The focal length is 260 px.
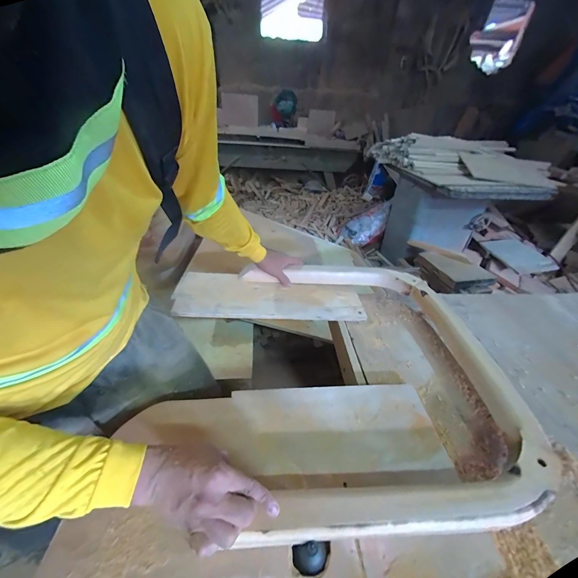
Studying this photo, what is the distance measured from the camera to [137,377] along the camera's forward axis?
454mm

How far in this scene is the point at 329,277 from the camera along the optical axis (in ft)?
2.442

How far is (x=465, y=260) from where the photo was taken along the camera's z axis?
1527mm

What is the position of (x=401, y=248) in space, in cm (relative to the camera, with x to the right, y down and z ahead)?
(85.8, -31.1, 194.1)

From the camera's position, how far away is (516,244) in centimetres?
197.0

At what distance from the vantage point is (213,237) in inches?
21.92

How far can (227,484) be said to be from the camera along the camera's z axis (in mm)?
291

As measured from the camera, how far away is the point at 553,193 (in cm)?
146.5

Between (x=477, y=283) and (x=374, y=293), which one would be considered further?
(x=477, y=283)

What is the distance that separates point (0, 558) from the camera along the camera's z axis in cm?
78.2

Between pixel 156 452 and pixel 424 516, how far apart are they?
1.101ft

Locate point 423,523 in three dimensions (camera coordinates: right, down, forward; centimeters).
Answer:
(16.0, 27.9, 30.4)

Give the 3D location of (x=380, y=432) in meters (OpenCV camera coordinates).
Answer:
(0.151, 0.238, 0.422)

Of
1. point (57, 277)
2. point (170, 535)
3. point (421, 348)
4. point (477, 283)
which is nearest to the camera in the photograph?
point (57, 277)

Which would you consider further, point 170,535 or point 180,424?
point 180,424

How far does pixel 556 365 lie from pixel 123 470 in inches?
33.60

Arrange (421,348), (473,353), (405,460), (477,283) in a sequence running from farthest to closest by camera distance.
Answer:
1. (477,283)
2. (421,348)
3. (473,353)
4. (405,460)

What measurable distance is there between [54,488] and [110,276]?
21.7cm

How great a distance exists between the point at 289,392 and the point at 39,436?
33.5 centimetres

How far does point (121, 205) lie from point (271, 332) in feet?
3.419

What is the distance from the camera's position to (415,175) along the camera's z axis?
1606 millimetres

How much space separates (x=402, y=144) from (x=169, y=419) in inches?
76.66

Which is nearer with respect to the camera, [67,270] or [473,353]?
[67,270]
